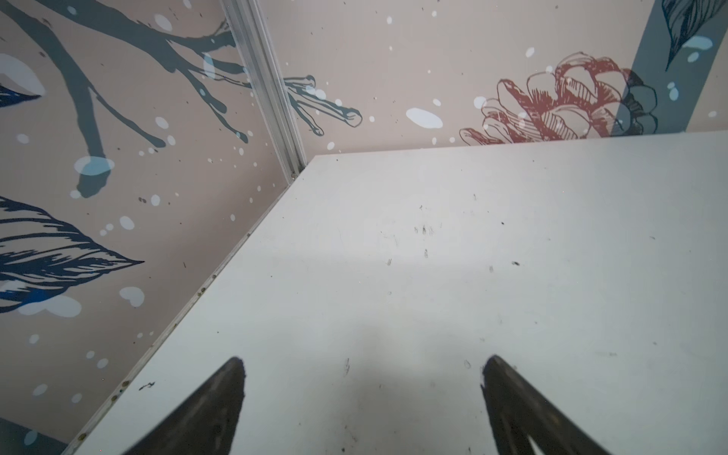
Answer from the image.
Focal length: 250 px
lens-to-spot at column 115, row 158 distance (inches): 10.5
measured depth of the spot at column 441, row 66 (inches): 15.9
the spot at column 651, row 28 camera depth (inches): 12.8
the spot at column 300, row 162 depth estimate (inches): 21.6
